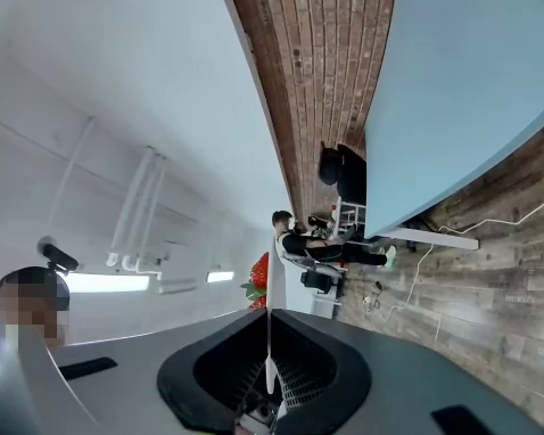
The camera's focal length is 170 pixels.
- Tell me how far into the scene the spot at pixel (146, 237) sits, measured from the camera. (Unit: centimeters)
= 161
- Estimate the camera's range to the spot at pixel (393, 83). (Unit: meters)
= 0.52
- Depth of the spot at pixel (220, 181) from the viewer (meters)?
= 2.18
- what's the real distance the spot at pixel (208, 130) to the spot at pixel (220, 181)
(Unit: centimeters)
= 100
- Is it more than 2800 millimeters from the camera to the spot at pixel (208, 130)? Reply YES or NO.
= NO.
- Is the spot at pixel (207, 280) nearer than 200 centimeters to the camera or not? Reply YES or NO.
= NO.
